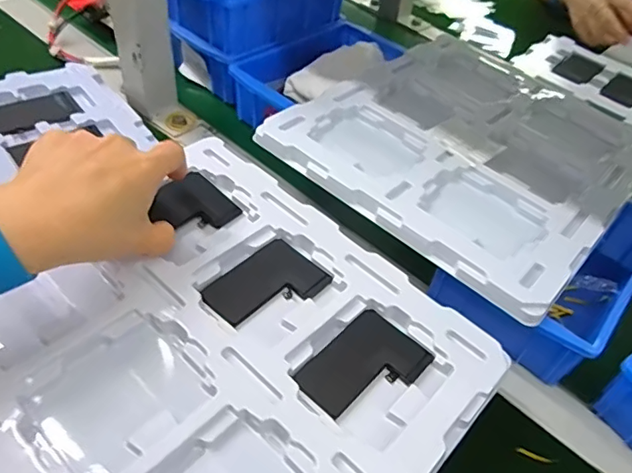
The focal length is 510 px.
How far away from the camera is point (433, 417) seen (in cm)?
30.9

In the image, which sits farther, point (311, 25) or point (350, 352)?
point (311, 25)

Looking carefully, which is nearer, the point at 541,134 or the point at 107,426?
the point at 107,426

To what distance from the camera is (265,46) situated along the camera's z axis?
0.599 metres

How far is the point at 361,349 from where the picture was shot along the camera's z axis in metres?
0.346

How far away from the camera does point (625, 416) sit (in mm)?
355

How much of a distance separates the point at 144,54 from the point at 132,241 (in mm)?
264

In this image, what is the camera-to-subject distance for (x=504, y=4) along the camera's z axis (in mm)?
1015

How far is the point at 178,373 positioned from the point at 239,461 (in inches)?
2.53

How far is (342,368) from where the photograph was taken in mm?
335

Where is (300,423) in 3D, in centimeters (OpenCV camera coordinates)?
(-0.9, 10.9, 29.8)

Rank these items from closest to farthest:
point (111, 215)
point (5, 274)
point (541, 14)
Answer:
point (5, 274), point (111, 215), point (541, 14)

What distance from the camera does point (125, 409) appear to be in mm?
296

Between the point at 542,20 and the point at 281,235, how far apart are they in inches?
33.08

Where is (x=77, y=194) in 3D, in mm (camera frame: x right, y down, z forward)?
(-134, -23, 292)

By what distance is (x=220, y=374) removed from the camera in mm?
315

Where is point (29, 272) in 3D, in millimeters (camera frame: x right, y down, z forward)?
(-154, 19, 280)

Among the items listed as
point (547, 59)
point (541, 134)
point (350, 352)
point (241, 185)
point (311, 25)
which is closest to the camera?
point (350, 352)

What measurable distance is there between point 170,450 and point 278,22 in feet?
1.567

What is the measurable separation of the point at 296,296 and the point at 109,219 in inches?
5.38

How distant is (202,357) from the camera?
0.321 m

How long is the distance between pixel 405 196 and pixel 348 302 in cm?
10.5

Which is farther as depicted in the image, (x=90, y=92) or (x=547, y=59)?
(x=547, y=59)
